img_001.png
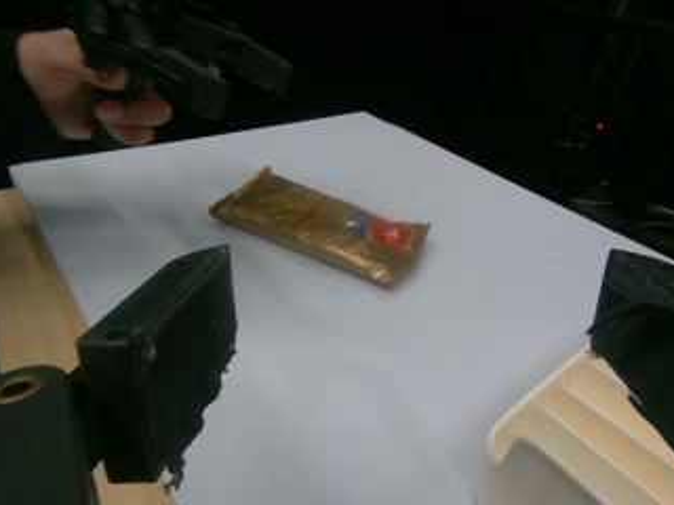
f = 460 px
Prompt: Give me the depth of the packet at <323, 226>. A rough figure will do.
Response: 0.42 metres.

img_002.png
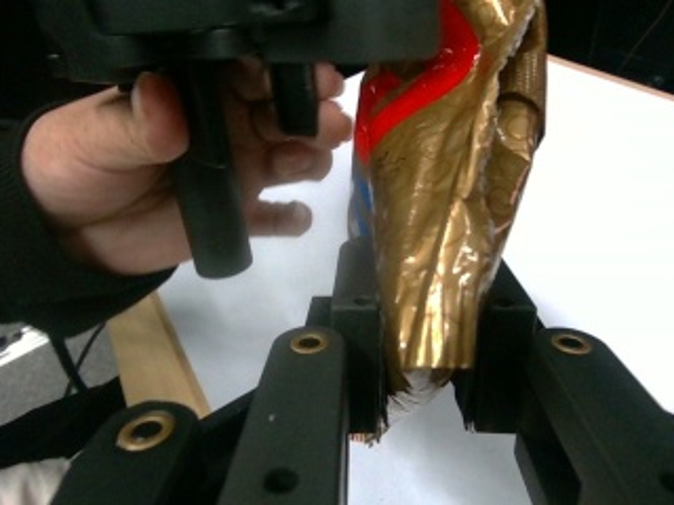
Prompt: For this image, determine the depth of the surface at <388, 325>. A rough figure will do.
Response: 0.08 metres.

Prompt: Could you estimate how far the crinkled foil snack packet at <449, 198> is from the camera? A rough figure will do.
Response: 0.07 metres.

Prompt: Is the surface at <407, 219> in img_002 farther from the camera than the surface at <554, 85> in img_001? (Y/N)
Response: N.

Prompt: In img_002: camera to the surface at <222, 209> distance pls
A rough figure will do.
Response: 0.19 metres.

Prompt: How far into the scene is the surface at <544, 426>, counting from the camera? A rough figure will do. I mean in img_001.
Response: 0.22 metres.

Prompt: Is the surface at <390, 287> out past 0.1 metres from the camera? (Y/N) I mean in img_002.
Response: N.

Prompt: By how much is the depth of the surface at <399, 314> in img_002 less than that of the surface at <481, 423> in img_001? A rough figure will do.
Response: 0.21 metres.

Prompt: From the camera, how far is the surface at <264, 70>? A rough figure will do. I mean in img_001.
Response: 0.34 metres.

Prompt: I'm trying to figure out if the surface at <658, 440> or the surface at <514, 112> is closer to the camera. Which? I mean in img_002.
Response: The surface at <658, 440>.

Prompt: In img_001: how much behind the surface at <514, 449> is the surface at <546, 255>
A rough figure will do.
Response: 0.27 metres.

